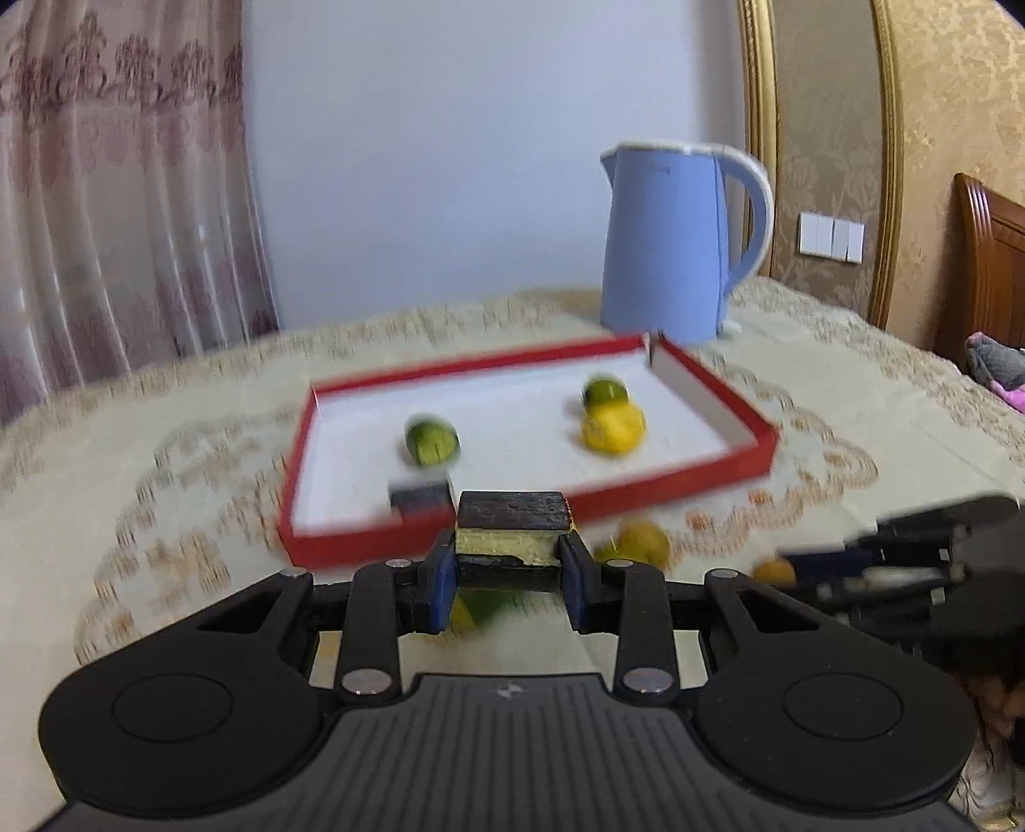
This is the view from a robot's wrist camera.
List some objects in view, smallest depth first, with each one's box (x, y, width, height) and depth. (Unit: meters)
yellow fruit: [751, 558, 45, 29], 0.205 m
yellow fruit: [616, 518, 55, 53], 0.232 m
green fruit: [406, 417, 53, 50], 0.318 m
yellow fruit: [581, 401, 65, 55], 0.328 m
green fruit: [583, 376, 45, 37], 0.365 m
white tray with red rim: [279, 336, 498, 232], 0.386 m
blue pitcher: [601, 142, 173, 202], 0.493 m
white light switch: [831, 219, 21, 41], 0.808 m
white light switch: [846, 222, 19, 42], 0.815 m
white light switch: [815, 216, 19, 42], 0.823 m
white light switch: [798, 212, 20, 43], 0.824 m

